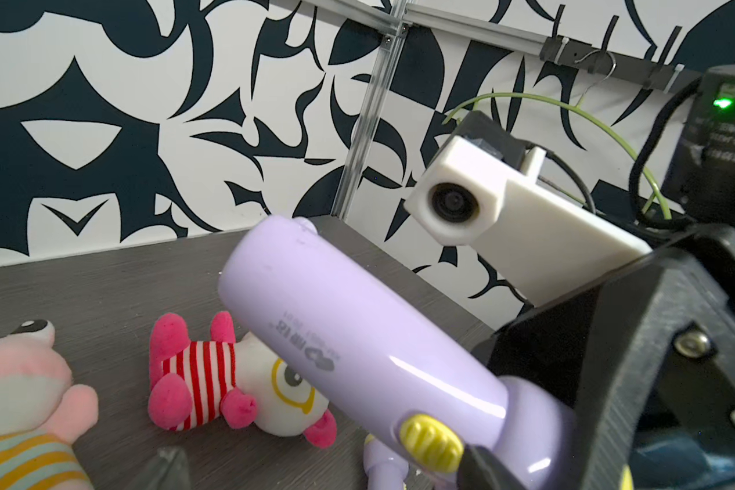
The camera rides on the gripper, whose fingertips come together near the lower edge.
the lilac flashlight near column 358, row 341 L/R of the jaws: right
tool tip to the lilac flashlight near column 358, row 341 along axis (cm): 2.1
